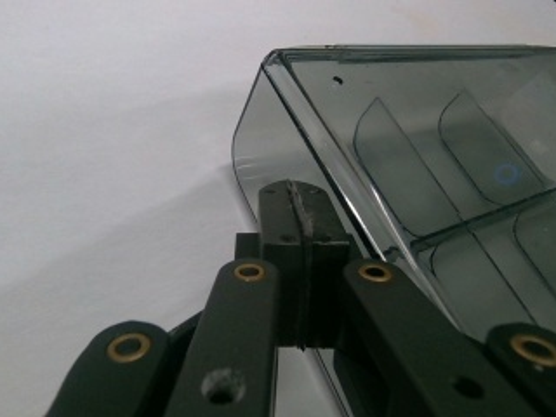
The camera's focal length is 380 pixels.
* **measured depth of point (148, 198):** 127 mm.
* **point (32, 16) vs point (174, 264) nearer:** Point (174, 264).
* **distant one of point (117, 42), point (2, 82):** Point (117, 42).
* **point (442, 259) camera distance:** 169 mm.
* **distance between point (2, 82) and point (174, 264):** 93 mm.
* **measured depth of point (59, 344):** 96 mm.
